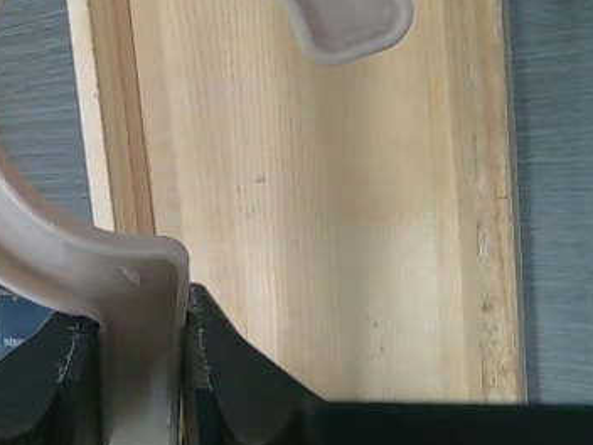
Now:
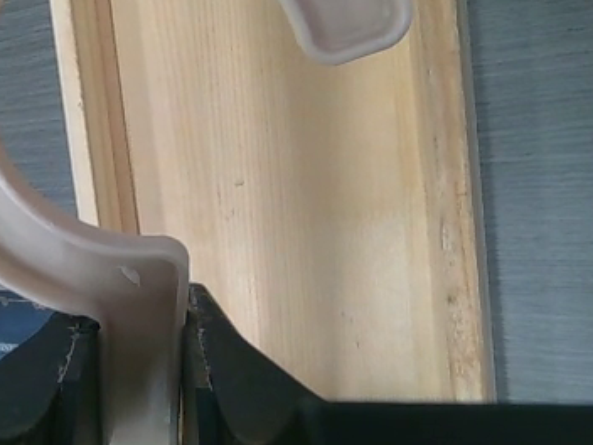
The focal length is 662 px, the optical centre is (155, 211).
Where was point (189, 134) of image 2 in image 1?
[209, 127]
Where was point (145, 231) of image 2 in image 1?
[158, 227]
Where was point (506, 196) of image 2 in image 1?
[544, 198]
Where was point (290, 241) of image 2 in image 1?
[313, 241]
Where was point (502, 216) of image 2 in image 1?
[540, 219]
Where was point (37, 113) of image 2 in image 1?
[50, 103]
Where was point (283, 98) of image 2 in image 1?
[309, 91]
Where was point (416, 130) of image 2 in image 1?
[450, 127]
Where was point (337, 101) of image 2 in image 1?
[366, 96]
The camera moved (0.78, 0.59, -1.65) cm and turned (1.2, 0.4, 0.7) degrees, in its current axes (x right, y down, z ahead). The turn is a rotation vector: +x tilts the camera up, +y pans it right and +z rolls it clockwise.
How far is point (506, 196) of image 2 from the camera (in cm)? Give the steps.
Match in image 1: (544, 198)
Lens distortion: small
With the camera's turn undone = (544, 198) rotated by (-1.2, -0.4, -0.7) degrees = (538, 207)
Parallax in x = 538 − 506 = 32 px
Pixels from centre = 538 − 155 = 383 px
Depth = (focal length × move right − pixels from centre × move ahead) ÷ parallax = (662 × 0.78 − 383 × (-1.65)) ÷ 32 = (516.36 − (-631.95)) ÷ 32 = 1148.31 ÷ 32 = 35.9 cm
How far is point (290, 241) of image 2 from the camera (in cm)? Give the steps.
Match in image 1: (313, 241)
Lens distortion: small
With the camera's turn undone = (313, 241) rotated by (-1.2, -0.4, -0.7) degrees = (309, 253)
Parallax in x = 309 − 290 = 19 px
Pixels from centre = 309 − 155 = 154 px
Depth = (focal length × move right − pixels from centre × move ahead) ÷ parallax = (662 × 0.78 − 154 × (-1.65)) ÷ 19 = (516.36 − (-254.1)) ÷ 19 = 770.46 ÷ 19 = 40.6 cm
